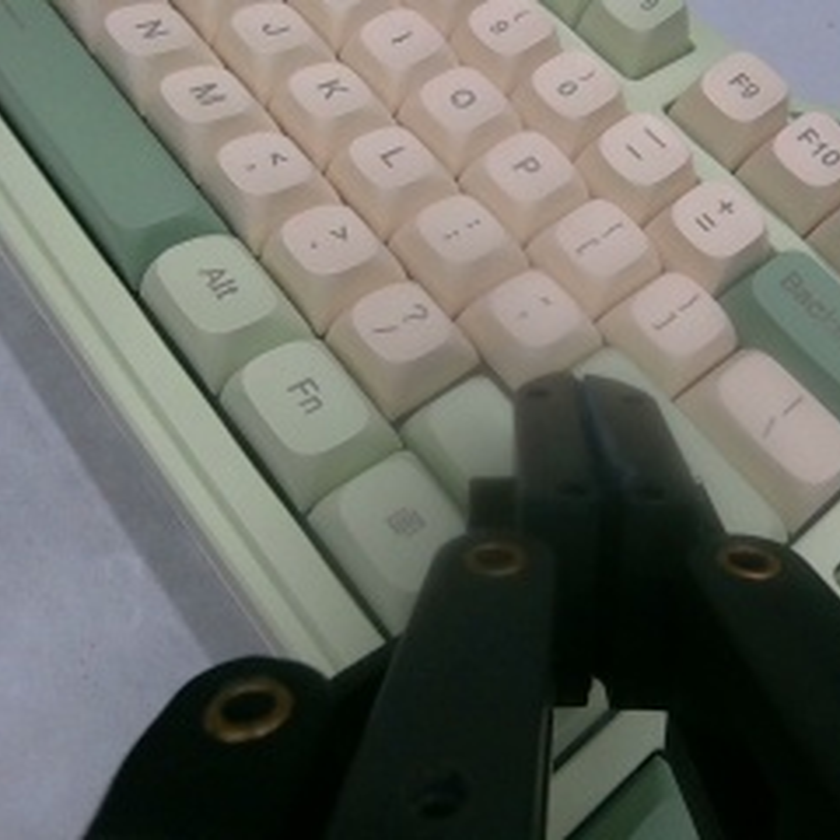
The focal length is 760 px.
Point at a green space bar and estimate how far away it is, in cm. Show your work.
Position in the image: (124, 187)
Edges: (30, 148), (114, 85)
Apparent size = √((114 - 30)² + (148 - 85)²) = 105 px
Actual size ≈ 1.8 cm
Distance from the camera = focal length · actual size / apparent size = 760 · 1.8 / 105 = 13.0 cm
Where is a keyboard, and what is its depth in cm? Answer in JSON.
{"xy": [351, 211], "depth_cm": 13.0}
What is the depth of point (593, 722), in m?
0.092
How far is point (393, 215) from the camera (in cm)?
12.7
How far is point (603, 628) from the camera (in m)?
0.078
